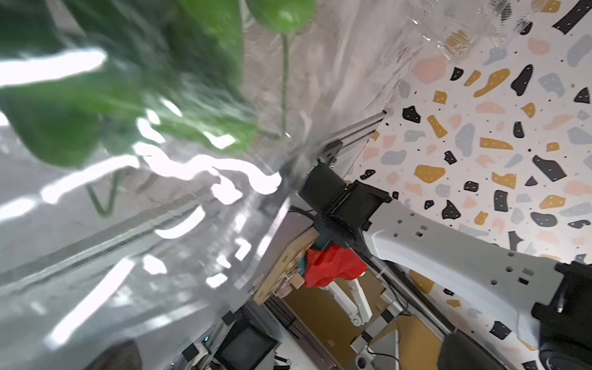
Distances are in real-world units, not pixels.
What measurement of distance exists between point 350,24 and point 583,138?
506 mm

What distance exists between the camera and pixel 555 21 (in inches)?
21.08

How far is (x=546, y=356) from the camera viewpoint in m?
0.26

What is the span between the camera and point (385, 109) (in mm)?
719

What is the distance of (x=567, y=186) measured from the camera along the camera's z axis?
23.06 inches

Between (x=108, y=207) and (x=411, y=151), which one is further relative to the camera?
(x=411, y=151)

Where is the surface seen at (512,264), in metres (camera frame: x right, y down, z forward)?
(0.205, 0.069, 0.311)

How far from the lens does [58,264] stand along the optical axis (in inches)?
8.65

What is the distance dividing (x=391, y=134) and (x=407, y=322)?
0.42 meters

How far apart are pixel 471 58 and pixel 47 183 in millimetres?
678

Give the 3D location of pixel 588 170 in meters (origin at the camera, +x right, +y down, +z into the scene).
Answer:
(0.508, -0.026, 0.565)

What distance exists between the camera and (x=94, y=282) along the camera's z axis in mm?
267

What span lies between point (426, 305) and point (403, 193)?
24.8cm

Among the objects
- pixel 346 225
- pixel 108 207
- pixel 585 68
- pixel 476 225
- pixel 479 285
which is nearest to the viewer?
pixel 108 207

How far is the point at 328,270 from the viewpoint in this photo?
936 mm

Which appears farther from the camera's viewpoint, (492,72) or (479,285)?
(492,72)

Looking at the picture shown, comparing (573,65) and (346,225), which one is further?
(573,65)

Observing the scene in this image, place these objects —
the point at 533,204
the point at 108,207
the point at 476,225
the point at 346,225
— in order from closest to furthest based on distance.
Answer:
1. the point at 108,207
2. the point at 346,225
3. the point at 533,204
4. the point at 476,225

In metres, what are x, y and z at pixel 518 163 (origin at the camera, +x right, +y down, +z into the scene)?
(0.423, -0.040, 0.616)

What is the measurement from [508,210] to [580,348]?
17.75 inches

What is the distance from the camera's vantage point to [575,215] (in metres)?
0.59

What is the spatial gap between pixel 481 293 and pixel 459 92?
44.4 cm

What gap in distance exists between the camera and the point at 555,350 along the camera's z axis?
10.06 inches
